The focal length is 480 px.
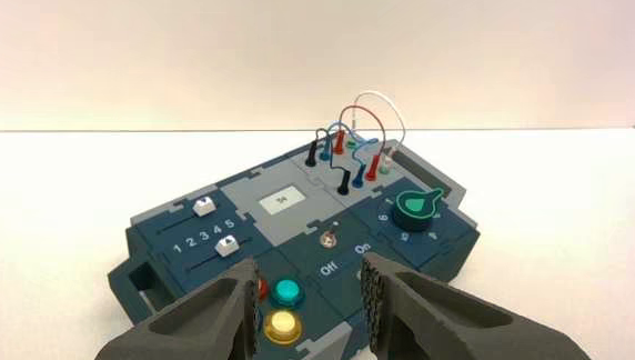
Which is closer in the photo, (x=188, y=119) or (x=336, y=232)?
(x=336, y=232)

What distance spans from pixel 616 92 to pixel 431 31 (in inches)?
15.62

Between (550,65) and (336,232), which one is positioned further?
(550,65)

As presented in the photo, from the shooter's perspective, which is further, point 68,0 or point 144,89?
point 144,89

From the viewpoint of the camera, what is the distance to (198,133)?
2.431 ft

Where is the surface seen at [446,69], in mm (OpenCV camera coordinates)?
(199, -172, 771)

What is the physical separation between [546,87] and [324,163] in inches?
18.51

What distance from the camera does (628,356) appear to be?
561 millimetres

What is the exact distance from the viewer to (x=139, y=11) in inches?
23.82

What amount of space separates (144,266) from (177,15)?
1.141 ft

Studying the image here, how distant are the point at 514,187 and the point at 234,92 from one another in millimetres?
451

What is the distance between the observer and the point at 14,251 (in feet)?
1.731

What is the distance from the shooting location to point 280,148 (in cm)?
74.7

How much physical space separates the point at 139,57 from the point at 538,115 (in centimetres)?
67.6

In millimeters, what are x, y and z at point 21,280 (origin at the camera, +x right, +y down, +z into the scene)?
(-327, 111, 502)

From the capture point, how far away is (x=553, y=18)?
752mm

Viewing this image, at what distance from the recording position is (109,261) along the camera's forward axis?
53.9 cm

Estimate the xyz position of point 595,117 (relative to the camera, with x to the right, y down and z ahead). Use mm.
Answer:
(501, -113, 912)

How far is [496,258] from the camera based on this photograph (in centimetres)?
64.4

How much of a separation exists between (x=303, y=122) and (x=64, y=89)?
0.358 meters

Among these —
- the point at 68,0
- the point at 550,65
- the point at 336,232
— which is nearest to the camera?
the point at 336,232

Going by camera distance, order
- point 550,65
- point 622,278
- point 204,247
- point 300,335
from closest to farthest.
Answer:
point 300,335 → point 204,247 → point 622,278 → point 550,65

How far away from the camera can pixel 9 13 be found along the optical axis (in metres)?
0.571
